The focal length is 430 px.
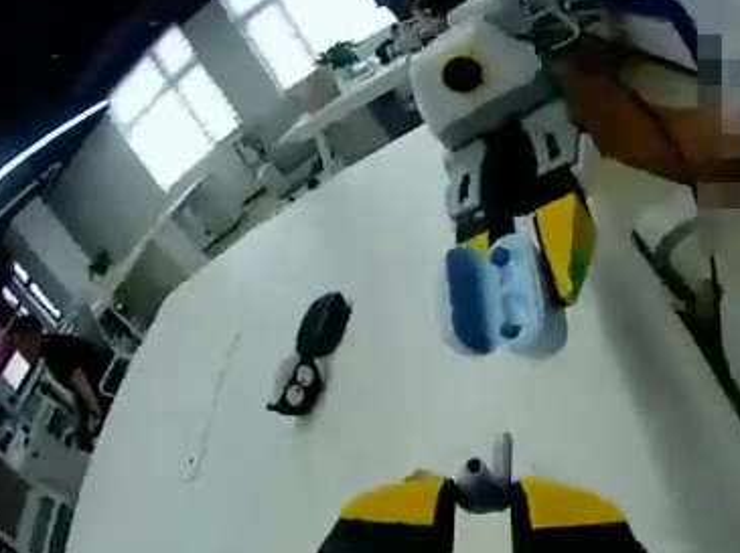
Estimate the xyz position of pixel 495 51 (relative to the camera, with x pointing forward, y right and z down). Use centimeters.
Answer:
(20.2, 6.2, -12.3)

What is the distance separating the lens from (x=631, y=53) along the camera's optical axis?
235.9cm

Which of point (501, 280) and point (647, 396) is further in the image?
point (647, 396)

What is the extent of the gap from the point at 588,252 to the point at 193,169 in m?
5.577

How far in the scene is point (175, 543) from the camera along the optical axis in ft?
1.398

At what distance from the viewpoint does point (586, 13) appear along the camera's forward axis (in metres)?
2.273

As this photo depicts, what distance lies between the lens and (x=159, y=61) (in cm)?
432.3

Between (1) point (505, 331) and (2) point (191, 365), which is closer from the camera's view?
(1) point (505, 331)

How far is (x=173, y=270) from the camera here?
3961 millimetres

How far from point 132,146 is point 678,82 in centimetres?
588.4

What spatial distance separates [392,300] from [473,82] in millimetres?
310

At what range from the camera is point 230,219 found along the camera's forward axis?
5.033 m

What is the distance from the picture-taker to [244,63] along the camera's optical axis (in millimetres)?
4348

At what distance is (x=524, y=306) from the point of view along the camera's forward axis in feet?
0.506

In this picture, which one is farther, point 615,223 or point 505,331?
point 615,223

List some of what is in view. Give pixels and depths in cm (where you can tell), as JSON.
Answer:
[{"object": "case", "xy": [501, 298], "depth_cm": 16.1}, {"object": "black pouch", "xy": [311, 351]}, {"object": "small white earbud", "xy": [483, 475]}]

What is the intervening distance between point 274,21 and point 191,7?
1115 mm

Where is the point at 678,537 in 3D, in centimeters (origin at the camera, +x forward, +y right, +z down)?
(15.5, 15.7, 14.8)
